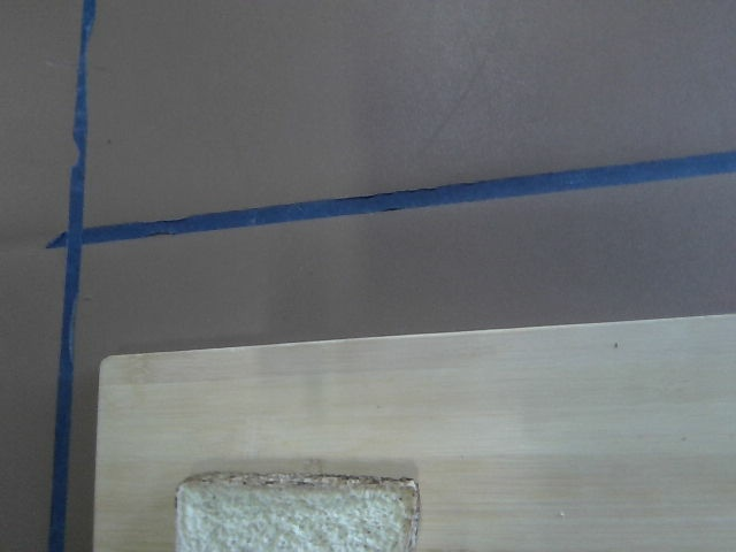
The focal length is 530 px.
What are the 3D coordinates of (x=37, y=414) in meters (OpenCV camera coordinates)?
(-0.188, 0.080, 0.300)

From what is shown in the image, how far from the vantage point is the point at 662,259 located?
24.7 cm

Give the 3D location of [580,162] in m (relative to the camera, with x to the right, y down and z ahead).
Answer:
(0.104, -0.055, 0.263)

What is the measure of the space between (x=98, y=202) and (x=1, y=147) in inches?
3.46

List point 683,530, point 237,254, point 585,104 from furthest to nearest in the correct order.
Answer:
point 237,254 → point 585,104 → point 683,530

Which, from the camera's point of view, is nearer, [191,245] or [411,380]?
[411,380]

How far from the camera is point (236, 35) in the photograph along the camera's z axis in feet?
1.05

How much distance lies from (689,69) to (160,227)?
291mm

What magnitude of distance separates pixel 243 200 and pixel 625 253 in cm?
19.9

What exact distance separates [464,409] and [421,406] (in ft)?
0.06

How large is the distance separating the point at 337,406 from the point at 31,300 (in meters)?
0.20

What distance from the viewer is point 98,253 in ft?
1.02

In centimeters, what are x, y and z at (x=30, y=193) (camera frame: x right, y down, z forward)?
(-21.1, -5.0, 33.1)

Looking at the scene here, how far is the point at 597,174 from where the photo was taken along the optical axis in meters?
0.26

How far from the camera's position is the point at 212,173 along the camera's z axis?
1.002 ft

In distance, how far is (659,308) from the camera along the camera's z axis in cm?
24.3

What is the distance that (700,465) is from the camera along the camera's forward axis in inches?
8.63

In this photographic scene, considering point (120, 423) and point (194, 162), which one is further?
point (194, 162)

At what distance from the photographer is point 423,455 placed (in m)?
0.24

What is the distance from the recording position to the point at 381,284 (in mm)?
272

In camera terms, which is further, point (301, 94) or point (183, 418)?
point (301, 94)

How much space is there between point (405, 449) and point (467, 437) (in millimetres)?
29

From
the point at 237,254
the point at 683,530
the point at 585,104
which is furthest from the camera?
the point at 237,254
